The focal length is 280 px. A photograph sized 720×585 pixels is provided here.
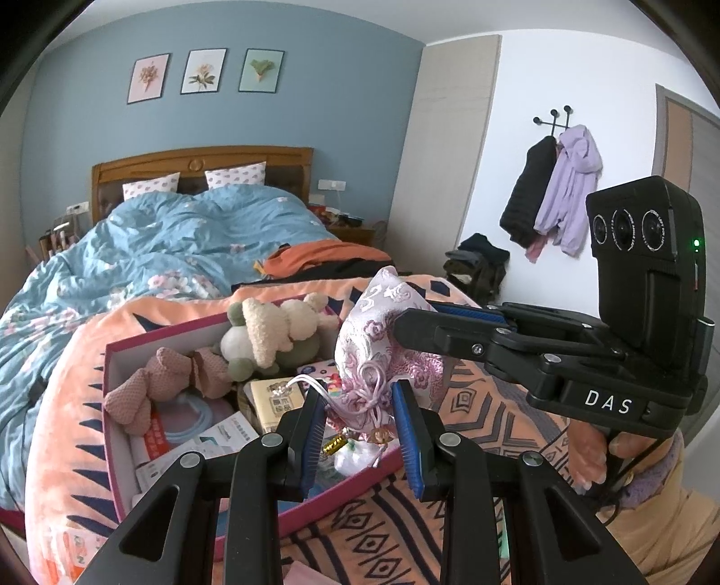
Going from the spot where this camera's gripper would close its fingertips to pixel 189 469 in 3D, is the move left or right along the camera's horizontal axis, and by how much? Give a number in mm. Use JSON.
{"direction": "left", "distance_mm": 50}

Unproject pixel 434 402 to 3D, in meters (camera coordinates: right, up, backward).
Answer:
(0.037, -0.043, -0.134)

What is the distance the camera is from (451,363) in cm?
13.8

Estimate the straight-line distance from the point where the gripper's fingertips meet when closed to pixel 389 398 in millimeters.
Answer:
17

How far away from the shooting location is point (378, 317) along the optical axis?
12.9 cm

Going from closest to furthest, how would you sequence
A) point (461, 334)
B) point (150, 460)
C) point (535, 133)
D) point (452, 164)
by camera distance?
1. point (461, 334)
2. point (150, 460)
3. point (535, 133)
4. point (452, 164)

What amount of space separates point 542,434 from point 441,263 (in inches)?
72.43

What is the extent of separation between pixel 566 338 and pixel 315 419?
0.445ft

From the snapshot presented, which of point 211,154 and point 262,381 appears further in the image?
point 211,154

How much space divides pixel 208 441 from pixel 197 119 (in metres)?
2.176

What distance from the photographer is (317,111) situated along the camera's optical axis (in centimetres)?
170.5

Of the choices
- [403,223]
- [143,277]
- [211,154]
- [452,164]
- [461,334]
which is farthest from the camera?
[403,223]

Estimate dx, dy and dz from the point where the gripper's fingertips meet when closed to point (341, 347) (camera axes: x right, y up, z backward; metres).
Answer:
(-0.010, 0.021, -0.001)

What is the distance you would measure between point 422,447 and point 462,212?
2039 millimetres

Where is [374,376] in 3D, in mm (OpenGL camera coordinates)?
(5, -27, -123)

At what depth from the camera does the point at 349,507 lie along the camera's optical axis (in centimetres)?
23.4

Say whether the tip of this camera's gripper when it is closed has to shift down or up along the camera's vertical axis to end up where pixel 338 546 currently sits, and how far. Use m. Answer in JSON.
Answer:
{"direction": "down", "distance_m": 0.191}

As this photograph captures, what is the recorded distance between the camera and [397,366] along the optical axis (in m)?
0.128

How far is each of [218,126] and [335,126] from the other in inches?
36.45

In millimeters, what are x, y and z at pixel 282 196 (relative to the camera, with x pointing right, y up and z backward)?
(-498, 756, -1570)

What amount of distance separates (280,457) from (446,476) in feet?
0.161

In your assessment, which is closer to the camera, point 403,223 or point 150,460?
point 150,460

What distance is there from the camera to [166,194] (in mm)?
1315

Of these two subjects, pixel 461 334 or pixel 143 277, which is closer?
pixel 461 334

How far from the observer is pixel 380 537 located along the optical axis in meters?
0.224

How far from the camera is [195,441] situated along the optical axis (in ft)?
0.730

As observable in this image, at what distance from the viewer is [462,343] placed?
10.8 centimetres
